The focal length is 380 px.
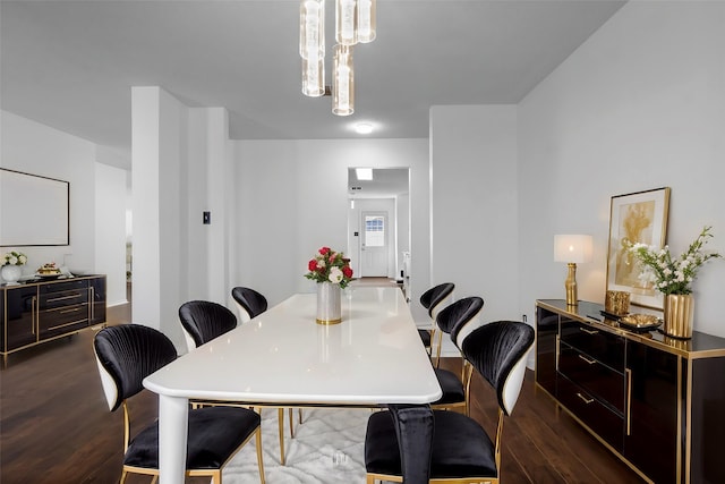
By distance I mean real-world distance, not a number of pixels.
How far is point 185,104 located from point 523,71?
3.56m

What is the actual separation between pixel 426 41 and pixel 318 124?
2257mm

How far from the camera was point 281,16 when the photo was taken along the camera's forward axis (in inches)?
102

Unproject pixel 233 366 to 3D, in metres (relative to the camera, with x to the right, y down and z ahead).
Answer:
(-0.48, 0.46, 1.39)

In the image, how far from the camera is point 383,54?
3.09 m

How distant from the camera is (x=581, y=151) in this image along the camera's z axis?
10.0ft

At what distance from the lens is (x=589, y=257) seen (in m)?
2.76

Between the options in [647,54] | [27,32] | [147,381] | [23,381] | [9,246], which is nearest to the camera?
[147,381]

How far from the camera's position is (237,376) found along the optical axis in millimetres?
1287

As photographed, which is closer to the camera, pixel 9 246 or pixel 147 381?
pixel 147 381

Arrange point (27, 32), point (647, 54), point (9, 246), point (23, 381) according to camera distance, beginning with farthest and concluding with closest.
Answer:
point (9, 246) > point (23, 381) > point (27, 32) > point (647, 54)

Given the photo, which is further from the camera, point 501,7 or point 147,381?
point 501,7

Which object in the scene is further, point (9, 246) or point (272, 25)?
point (9, 246)

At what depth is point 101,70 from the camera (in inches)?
132

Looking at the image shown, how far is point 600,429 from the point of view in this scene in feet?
7.34

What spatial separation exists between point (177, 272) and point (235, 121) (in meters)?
2.05

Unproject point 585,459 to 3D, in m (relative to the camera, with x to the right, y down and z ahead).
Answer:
(1.32, 1.29, 2.22)

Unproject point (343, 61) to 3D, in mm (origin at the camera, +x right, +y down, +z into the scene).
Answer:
(-101, -977, 2039)

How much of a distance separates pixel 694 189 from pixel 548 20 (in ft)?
4.95

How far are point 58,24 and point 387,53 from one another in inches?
94.6

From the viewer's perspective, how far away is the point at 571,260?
278cm

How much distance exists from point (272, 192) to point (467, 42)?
357 centimetres

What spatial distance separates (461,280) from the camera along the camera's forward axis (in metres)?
4.33
